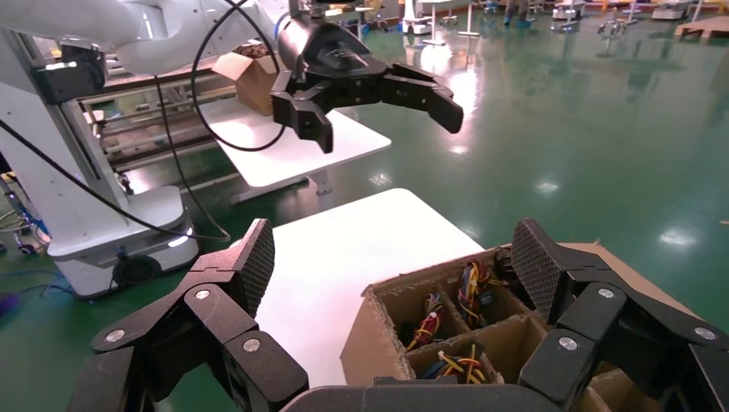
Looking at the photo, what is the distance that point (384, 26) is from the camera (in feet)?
22.542

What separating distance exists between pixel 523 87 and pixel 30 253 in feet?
14.364

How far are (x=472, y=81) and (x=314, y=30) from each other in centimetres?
422.9

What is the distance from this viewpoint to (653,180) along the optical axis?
2.328 m

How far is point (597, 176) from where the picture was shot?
2.408 metres

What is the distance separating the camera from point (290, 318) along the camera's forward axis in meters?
0.796

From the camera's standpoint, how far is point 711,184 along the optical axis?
225.6 centimetres

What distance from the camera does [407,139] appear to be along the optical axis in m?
3.072

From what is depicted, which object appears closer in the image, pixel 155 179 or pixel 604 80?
pixel 155 179

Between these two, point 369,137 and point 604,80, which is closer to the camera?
point 369,137

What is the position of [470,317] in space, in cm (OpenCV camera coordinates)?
(12.7, 13.1, 45.9)

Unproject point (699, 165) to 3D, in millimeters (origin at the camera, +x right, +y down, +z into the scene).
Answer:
(2194, -298, 2454)

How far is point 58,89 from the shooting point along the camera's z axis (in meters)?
1.452

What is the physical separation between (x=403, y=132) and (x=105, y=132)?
2.162 metres

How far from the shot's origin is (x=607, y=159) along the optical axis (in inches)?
101.77

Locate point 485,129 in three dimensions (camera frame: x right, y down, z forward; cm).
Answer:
(98.8, -68.1, 314.1)

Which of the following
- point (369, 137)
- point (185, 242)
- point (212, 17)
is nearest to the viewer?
point (212, 17)

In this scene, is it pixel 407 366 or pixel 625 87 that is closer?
pixel 407 366

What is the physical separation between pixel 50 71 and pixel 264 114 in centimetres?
88.1

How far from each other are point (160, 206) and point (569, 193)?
7.775 ft

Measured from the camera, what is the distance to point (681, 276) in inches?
65.28

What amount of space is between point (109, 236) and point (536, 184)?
7.939 ft

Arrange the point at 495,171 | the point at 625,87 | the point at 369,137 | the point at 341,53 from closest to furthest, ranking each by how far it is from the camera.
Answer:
the point at 341,53 < the point at 369,137 < the point at 495,171 < the point at 625,87
